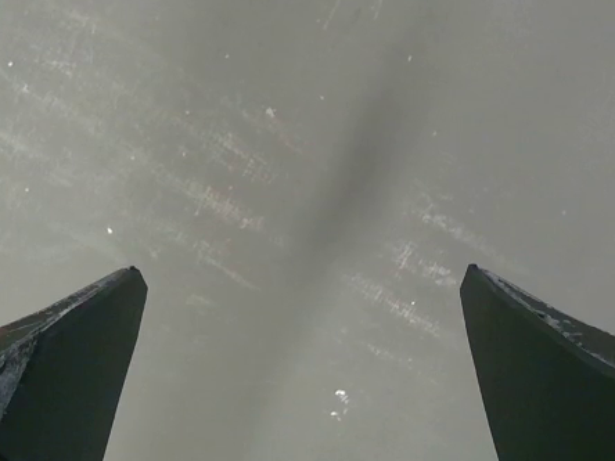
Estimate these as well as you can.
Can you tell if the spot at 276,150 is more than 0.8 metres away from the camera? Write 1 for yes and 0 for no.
0
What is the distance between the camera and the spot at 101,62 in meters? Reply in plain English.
The camera sees the spot at 101,62 at a depth of 0.304 metres.
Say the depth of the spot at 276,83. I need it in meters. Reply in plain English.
Relative to the camera, the spot at 276,83 sits at a depth of 0.299 metres.
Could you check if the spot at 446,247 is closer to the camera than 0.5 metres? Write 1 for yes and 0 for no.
1
